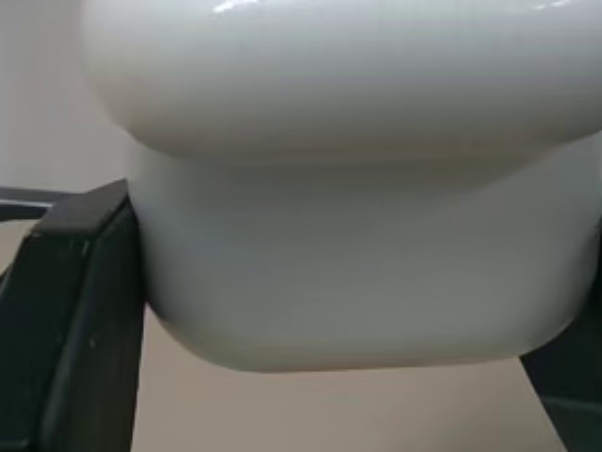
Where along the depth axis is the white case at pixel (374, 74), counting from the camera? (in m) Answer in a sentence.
The z-distance from the camera to the white case at pixel (374, 74) is 0.07 meters.

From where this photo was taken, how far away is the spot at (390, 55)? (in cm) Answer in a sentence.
In camera coordinates, the spot at (390, 55) has a depth of 7 centimeters.

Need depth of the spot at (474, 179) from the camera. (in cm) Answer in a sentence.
In this image, the depth of the spot at (474, 179) is roughly 8 centimeters.

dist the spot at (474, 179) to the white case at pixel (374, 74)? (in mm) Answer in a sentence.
In the real scene, the spot at (474, 179) and the white case at pixel (374, 74) are separated by 19 millimeters, point to point.

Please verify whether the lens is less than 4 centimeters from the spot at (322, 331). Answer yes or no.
no

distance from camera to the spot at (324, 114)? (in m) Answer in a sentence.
The spot at (324, 114) sits 0.07 meters from the camera.

